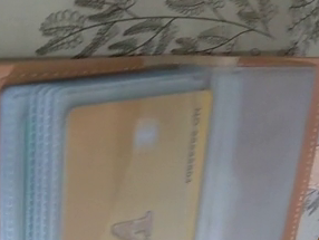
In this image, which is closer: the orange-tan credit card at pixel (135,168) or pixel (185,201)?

orange-tan credit card at pixel (135,168)

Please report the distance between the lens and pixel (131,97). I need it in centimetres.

11.3

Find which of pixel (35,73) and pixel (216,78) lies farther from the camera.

pixel (216,78)

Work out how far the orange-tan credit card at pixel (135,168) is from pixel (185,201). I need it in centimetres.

2.9

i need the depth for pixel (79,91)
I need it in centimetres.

10.1

